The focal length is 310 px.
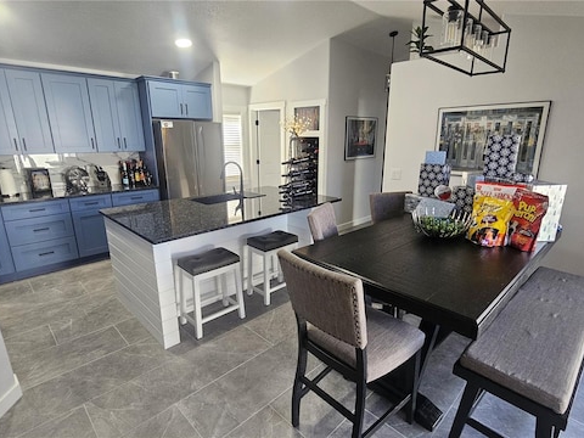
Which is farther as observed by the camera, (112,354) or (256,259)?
(256,259)

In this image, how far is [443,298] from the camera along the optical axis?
1.18 metres

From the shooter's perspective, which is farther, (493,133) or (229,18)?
(229,18)

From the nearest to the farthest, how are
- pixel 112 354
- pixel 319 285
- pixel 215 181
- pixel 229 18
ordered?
1. pixel 319 285
2. pixel 112 354
3. pixel 229 18
4. pixel 215 181

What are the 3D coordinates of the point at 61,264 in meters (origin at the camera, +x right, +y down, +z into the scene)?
(-2.69, 0.53, 3.70)

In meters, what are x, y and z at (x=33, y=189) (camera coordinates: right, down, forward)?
(-3.03, -0.35, 3.73)

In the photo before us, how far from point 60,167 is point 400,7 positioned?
14.7 ft

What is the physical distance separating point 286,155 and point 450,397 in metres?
4.33

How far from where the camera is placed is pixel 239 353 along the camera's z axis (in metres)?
2.25

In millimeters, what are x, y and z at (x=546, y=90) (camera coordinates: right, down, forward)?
(2137, -1075, 2601)

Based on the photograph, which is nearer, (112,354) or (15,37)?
(112,354)

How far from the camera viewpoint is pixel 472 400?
52.5 inches

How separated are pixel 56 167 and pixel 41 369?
9.03ft

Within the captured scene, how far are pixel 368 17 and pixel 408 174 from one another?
2144 millimetres

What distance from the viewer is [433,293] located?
4.00 feet

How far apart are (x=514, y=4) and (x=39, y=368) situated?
437 cm

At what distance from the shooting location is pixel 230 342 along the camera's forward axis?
2.37 meters

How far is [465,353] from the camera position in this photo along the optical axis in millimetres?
1284

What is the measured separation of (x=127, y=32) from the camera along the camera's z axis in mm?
3400

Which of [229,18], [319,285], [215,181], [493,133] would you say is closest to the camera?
[319,285]

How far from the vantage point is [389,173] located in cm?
373

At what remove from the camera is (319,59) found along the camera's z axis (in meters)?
4.62

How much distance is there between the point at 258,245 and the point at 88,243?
7.99ft
